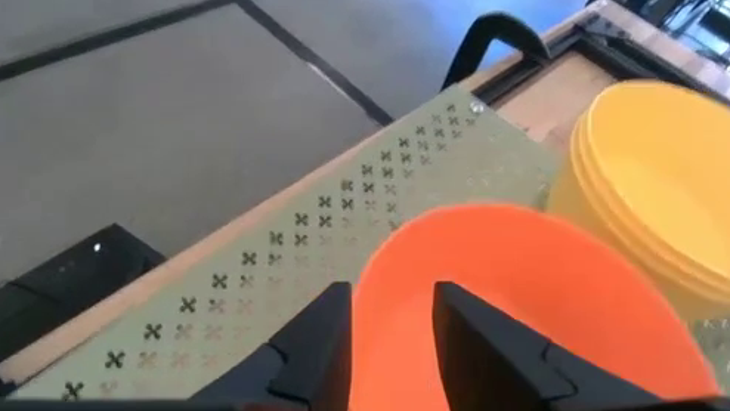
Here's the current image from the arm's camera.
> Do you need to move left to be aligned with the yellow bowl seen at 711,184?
No.
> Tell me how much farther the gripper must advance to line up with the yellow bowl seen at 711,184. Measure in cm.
Approximately 14.2 cm.
